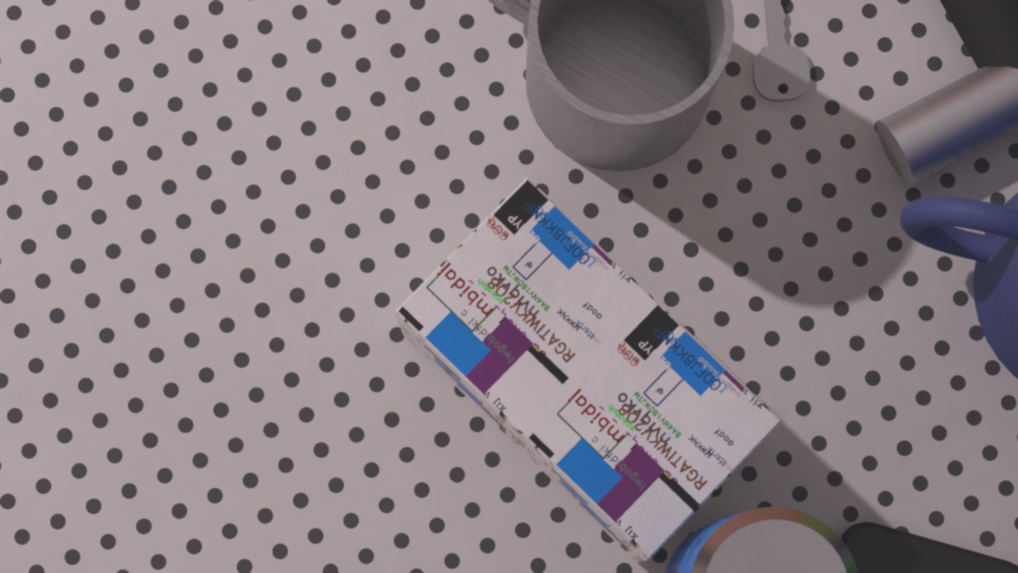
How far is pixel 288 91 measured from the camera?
2.945 ft

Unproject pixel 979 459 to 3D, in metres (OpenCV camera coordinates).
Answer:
(0.171, 0.063, 0.881)

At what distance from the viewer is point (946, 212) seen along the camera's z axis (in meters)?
0.813

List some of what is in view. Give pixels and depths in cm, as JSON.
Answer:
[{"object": "key", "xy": [779, 61], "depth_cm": 89.6}]

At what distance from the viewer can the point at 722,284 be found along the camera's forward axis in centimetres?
88.9

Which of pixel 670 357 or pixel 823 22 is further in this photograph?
pixel 823 22

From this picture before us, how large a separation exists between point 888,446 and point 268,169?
24.8cm

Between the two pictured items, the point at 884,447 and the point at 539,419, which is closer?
the point at 539,419

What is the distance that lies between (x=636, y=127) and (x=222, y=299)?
17.6 centimetres

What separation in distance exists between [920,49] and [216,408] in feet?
0.957

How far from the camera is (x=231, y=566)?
0.875m

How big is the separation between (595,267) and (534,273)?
0.067ft

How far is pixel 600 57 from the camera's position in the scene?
0.896 metres

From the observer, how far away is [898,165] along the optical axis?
0.885 m

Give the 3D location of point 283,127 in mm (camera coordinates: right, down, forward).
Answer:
(-83, -59, 896)

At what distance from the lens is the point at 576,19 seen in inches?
35.33

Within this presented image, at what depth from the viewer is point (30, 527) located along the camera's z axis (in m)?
0.877
